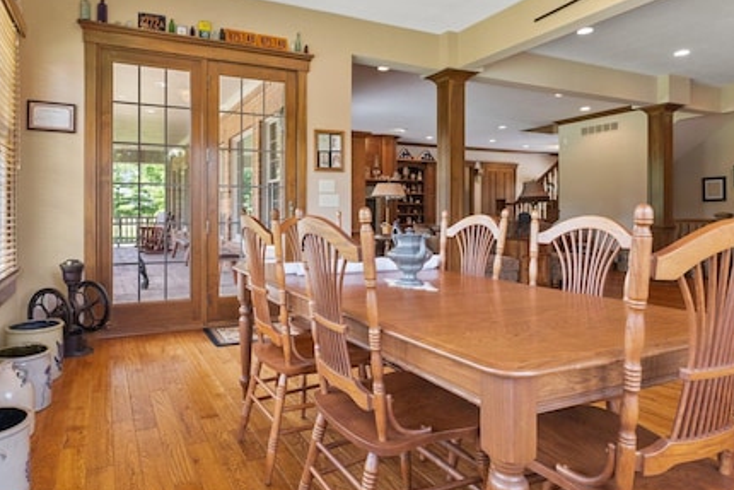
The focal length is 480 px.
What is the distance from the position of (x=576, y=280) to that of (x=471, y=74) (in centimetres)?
367

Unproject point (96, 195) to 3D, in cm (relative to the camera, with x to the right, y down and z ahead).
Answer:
(-210, -38, 349)

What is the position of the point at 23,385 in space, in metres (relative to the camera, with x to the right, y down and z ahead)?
(-1.48, 0.60, 1.95)

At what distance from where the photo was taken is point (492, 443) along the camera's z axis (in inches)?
41.7

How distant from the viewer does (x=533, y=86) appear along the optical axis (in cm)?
594

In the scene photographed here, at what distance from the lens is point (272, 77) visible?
13.8ft

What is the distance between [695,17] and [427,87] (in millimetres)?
2941

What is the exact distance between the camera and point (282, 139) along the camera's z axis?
14.2ft

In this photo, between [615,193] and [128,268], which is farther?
[615,193]

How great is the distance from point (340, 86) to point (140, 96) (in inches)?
71.8

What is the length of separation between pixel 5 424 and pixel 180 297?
7.39 feet

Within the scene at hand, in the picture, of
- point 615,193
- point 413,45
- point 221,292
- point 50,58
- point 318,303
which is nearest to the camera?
point 318,303

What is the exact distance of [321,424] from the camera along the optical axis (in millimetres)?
1584

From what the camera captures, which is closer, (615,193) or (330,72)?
(330,72)

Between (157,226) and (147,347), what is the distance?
0.98 metres

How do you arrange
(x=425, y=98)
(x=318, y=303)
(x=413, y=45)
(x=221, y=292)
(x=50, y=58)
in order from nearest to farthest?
(x=318, y=303), (x=50, y=58), (x=221, y=292), (x=413, y=45), (x=425, y=98)

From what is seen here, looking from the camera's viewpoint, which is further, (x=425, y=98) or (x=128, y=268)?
(x=425, y=98)

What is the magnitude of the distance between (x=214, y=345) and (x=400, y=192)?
430 centimetres

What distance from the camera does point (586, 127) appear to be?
9217 mm

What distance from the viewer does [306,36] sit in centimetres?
433

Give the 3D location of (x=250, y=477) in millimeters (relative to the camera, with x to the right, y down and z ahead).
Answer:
(-467, 906, 1893)

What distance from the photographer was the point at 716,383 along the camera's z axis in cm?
113

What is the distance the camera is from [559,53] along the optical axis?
5.90 metres
